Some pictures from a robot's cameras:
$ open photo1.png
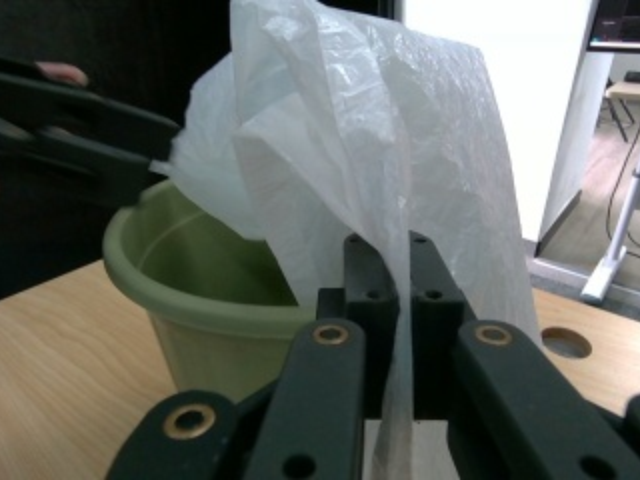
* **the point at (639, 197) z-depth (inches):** 61.8
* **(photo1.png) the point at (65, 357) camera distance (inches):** 17.4
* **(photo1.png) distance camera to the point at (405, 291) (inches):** 3.2
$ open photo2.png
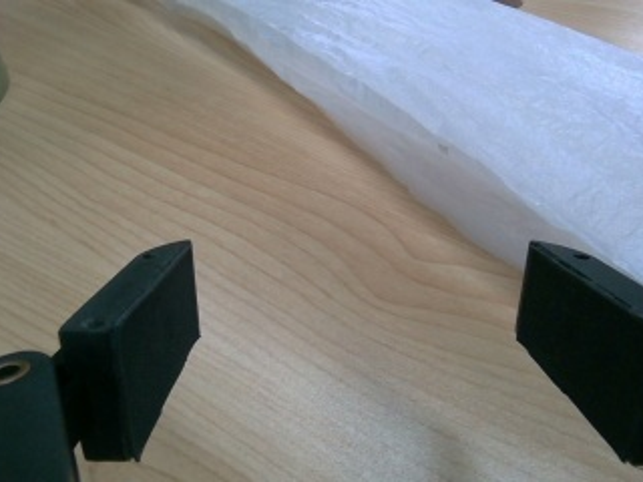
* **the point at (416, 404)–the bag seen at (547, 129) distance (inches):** 6.8
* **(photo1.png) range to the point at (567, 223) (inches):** 80.7
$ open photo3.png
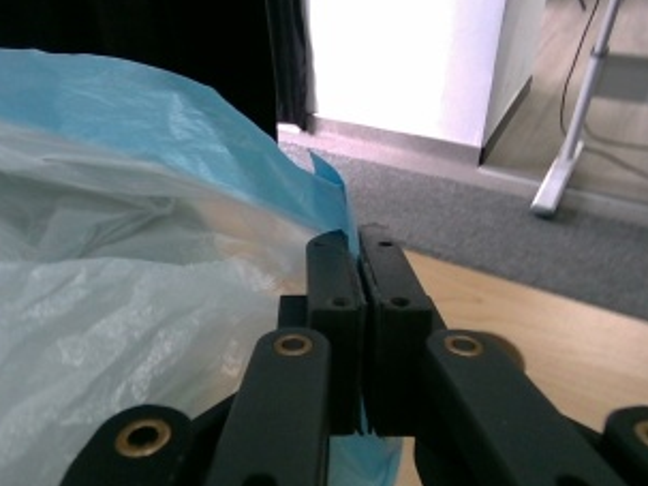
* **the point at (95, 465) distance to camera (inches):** 1.9
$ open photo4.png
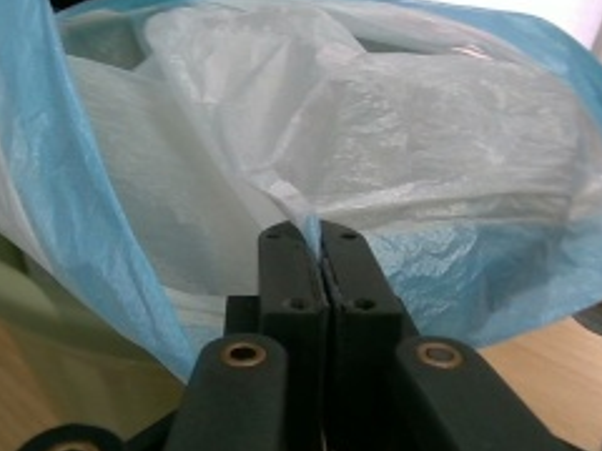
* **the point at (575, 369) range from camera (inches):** 14.2
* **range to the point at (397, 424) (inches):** 2.8
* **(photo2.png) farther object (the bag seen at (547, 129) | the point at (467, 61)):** point at (467, 61)
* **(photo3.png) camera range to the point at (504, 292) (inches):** 14.8
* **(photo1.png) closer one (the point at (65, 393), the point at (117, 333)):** point at (65, 393)
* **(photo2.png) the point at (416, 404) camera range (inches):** 5.3
